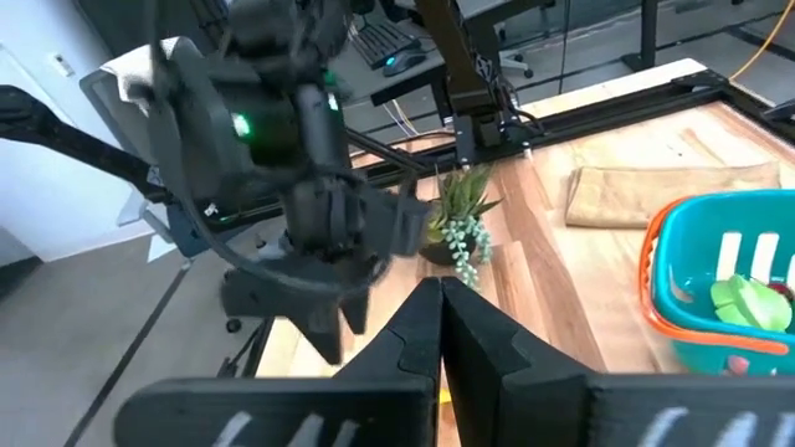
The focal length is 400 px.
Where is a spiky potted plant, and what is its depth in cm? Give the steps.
Position in the image: (460, 236)
Opposite edges: (452, 265), (475, 167)
Apparent span = √((475 - 452)² + (265 - 167)²) = 101 px
True span ≈ 12.9 cm
Depth = focal length · true span / apparent span = 400 · 12.9 / 101 = 51.1 cm
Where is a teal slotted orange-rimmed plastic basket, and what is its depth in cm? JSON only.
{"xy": [749, 215], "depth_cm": 36.3}
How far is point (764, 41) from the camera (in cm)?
248.3
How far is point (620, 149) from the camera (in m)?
0.63
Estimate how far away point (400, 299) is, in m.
0.54
